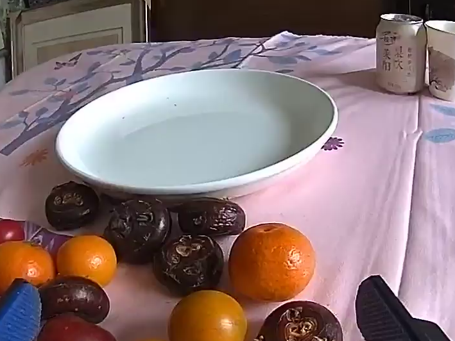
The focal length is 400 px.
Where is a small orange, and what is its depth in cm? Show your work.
Position in the image: (269, 258)
Edge pixels: (228, 262), (315, 262)
Apparent span = 315 - 228 = 87 px
Physical span ≈ 4.6 cm
Distance = focal length × physical span / apparent span = 400 × 4.6 / 87 = 21.1 cm
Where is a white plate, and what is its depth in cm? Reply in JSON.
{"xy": [209, 131], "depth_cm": 39.0}
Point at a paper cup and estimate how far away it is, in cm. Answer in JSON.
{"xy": [452, 44], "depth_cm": 35.4}
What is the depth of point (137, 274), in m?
0.244
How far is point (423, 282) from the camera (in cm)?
19.7
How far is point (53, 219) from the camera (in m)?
0.285
